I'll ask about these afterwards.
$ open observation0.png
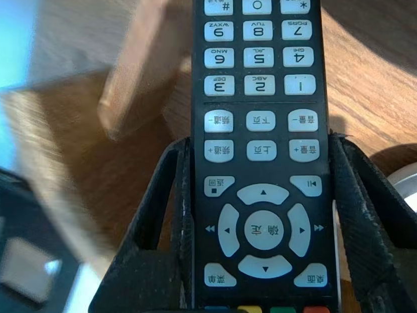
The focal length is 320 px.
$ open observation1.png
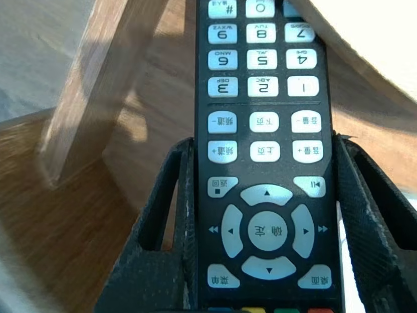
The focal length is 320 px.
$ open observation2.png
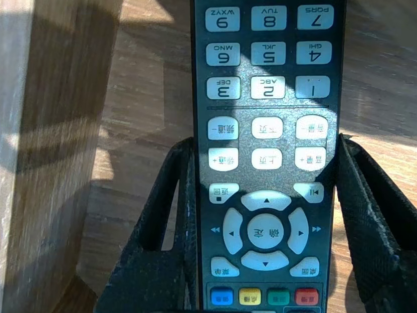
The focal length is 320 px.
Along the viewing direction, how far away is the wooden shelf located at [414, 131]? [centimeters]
13
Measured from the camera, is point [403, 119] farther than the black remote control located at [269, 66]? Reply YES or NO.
YES
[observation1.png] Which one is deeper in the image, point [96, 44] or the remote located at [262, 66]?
point [96, 44]
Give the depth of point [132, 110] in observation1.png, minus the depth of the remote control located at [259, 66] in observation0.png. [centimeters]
12
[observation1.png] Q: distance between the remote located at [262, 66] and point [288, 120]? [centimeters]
2
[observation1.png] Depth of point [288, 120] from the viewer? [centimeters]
9
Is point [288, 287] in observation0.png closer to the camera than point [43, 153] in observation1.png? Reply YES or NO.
YES
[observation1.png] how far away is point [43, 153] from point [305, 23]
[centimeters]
13
